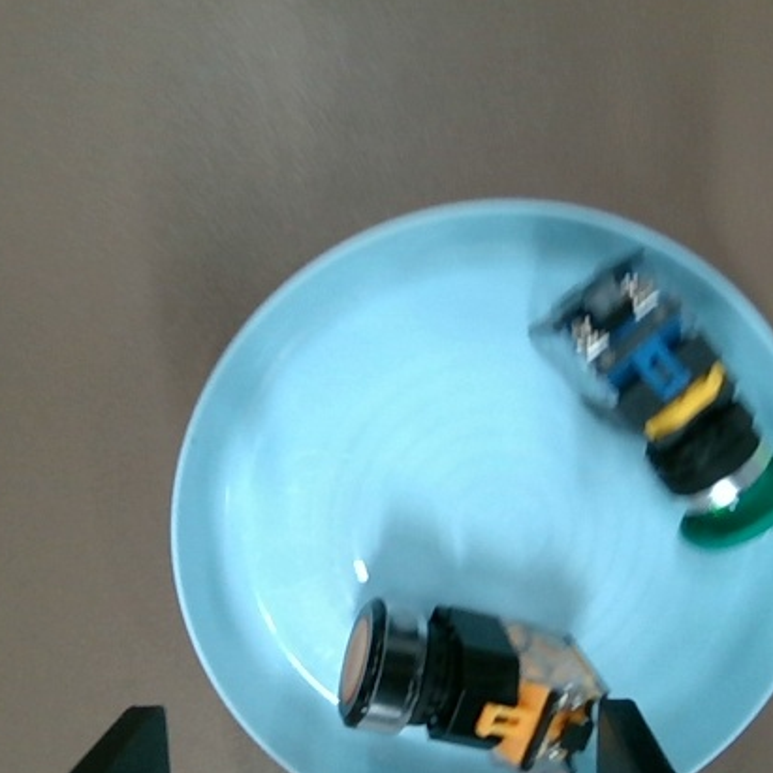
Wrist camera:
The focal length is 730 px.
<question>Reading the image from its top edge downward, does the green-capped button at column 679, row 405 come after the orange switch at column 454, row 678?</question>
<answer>No.</answer>
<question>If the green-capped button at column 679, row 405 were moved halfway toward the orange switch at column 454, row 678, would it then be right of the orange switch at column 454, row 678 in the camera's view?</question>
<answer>Yes.</answer>
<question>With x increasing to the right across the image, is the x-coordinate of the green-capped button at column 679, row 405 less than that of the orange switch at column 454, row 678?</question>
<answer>No.</answer>
